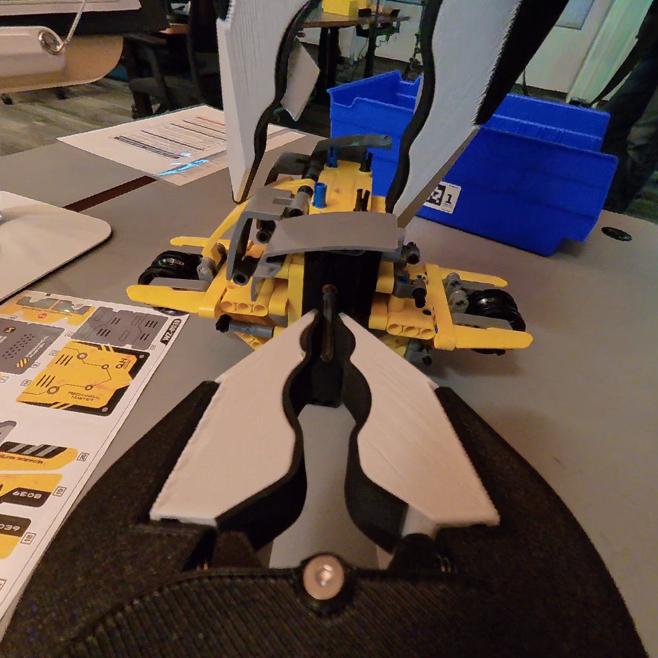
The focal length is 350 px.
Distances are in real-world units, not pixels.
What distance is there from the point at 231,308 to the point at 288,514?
11.6 centimetres

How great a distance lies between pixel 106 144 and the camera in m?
0.496

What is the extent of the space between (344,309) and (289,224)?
0.047m

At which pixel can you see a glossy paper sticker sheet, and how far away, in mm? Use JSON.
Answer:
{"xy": [26, 424], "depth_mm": 190}

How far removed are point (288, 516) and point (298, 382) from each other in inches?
1.45

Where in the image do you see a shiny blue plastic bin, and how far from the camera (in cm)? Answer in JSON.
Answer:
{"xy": [538, 173], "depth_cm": 33.9}

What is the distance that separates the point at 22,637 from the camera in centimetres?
4.6

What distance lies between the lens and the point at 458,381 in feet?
0.799

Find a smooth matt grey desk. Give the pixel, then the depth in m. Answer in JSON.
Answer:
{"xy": [593, 387], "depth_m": 0.250}

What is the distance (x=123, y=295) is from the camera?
0.905 ft

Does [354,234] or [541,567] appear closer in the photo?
[541,567]

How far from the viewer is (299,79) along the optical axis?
279.1 centimetres

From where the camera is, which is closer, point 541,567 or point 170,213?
point 541,567

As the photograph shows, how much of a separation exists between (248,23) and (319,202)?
5.8 cm

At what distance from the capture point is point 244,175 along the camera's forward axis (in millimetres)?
155

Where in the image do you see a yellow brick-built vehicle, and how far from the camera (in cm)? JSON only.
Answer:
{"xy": [319, 292], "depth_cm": 15.2}

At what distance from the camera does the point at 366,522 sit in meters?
0.073

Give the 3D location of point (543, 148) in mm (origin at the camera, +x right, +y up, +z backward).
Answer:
(190, 159, -326)

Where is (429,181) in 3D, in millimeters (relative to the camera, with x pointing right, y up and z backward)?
(42, 61, -152)

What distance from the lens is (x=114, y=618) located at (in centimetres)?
4.5

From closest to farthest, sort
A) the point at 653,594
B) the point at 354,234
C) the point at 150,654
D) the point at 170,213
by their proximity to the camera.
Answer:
1. the point at 150,654
2. the point at 354,234
3. the point at 653,594
4. the point at 170,213
